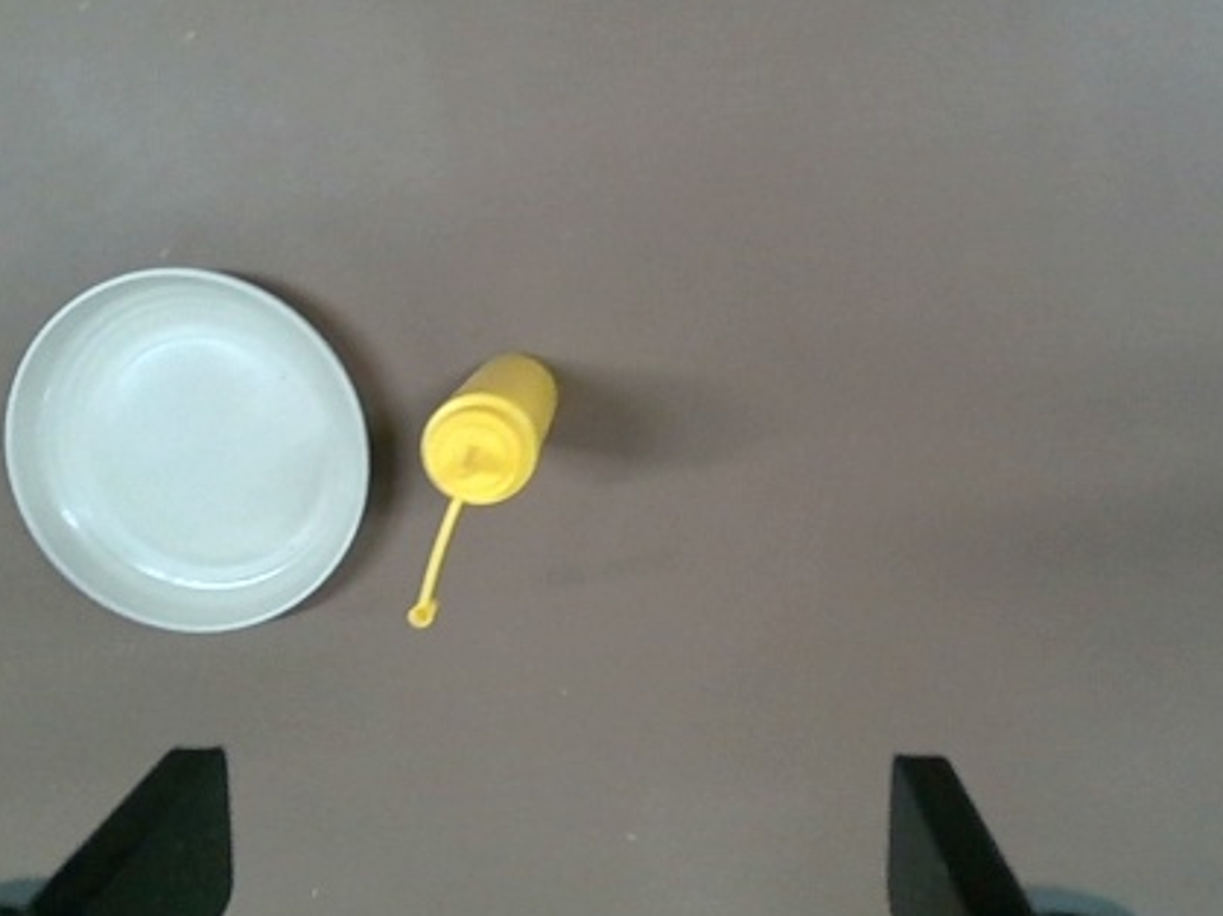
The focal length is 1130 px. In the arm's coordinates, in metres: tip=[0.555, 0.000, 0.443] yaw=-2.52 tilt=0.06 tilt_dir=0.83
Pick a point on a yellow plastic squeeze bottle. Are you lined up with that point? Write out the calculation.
Yellow plastic squeeze bottle: pixel (483, 436)
Going straight down, the gripper lands at: (664, 374)
Offset right in the image ≈ -0.070 m
Offset up in the image ≈ -0.005 m
Image right, in the arm's axes = (cos(yaw), sin(yaw)) = (cos(-2.52), sin(-2.52)) = (-0.813, -0.582)
Image up, in the arm's axes = (-sin(yaw), cos(yaw)) = (0.582, -0.813)
Move = offset right × image right + offset up × image up = -0.070 × (-0.813, -0.582) + (-0.005) × (0.582, -0.813) = (0.054, 0.045) m
New position = tip + move = (0.555, 0.000) + (0.054, 0.045) = (0.609, 0.045) m
Length of the move = √(0.054² + 0.045²) = 0.070 m
Lined up (within 0.02 m)? 0.070 ≥ 0.02, so no
